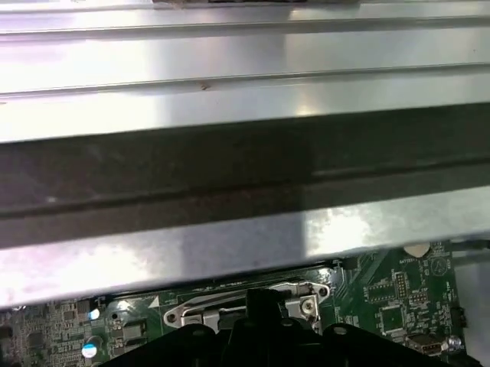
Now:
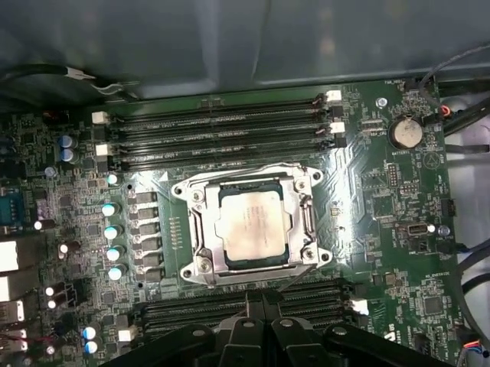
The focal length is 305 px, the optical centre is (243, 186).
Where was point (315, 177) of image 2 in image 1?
[321, 292]
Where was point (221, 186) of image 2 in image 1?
[221, 313]
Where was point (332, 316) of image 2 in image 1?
out of view
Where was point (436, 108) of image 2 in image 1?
hidden
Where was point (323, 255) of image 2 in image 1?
out of view
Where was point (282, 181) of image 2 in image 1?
[287, 303]
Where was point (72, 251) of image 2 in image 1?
out of view
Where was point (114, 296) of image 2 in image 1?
out of view
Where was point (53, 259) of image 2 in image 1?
out of view
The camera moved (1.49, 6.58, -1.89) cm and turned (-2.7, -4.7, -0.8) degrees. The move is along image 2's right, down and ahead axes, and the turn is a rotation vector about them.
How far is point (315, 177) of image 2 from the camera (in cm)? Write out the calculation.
Same point in image 1: (321, 292)
Lens distortion: small
Corrected for the turn = (321, 292) rotated by (2.7, 4.7, 0.8) degrees = (345, 280)
Shift in y = 280 − 177 = 103 px
Pixels from centre = 280 − 186 = 94 px
Depth = (focal length × move down − pixels from centre × move ahead) ÷ shift = (305 × 6.58 − 94 × (-1.89)) ÷ 103 = (2006.9 − (-177.66)) ÷ 103 = 2184.56 ÷ 103 = 21.2 cm
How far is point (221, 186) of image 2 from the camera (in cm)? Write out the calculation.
Same point in image 1: (221, 313)
Lens distortion: small
Corrected for the turn = (221, 313) rotated by (2.7, 4.7, 0.8) degrees = (245, 296)
Shift in y = 296 − 186 = 110 px
Pixels from centre = 296 − 186 = 110 px
Depth = (focal length × move down − pixels from centre × move ahead) ÷ shift = (305 × 6.58 − 110 × (-1.89)) ÷ 110 = (2006.9 − (-207.9)) ÷ 110 = 2214.8 ÷ 110 = 20.1 cm
